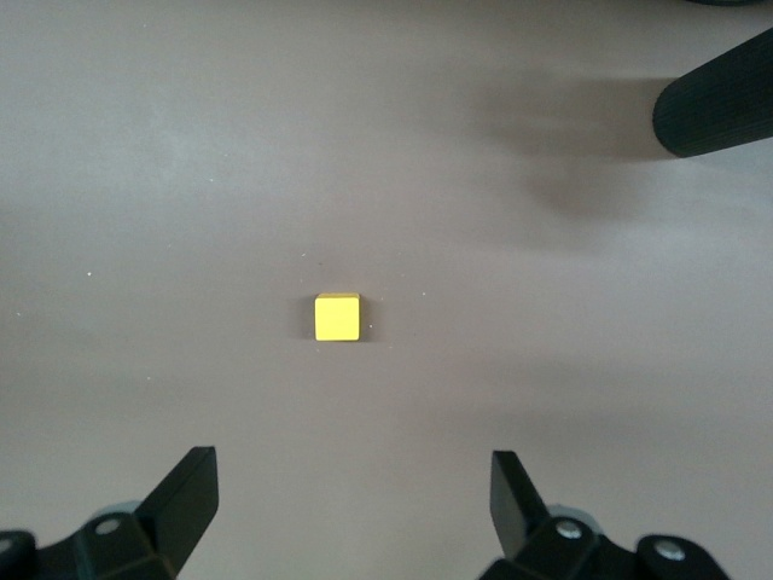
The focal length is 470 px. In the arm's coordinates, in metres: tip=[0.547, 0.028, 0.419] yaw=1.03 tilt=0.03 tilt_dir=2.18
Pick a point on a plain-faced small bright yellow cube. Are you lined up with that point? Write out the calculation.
Plain-faced small bright yellow cube: pixel (336, 311)
Spot straight below the gripper: (373, 310)
Error right in the picture ≈ -0.042 m
Error up in the picture ≈ 0.006 m
Picture right, in the arm's axes = (cos(yaw), sin(yaw)) = (cos(1.03), sin(1.03)) = (0.515, 0.857)
Picture up, in the arm's axes = (-sin(yaw), cos(yaw)) = (-0.857, 0.515)
Move = error right × picture right + error up × picture up = -0.042 × (0.515, 0.857) + 0.006 × (-0.857, 0.515) = (-0.027, -0.033) m
New position = tip + move = (0.547, 0.028) + (-0.027, -0.033) = (0.520, -0.005) m
Distance to move = √((-0.027)² + (-0.033)²) = 0.043 m
Lined up (within 0.02 m)? 0.043 ≥ 0.02, so no
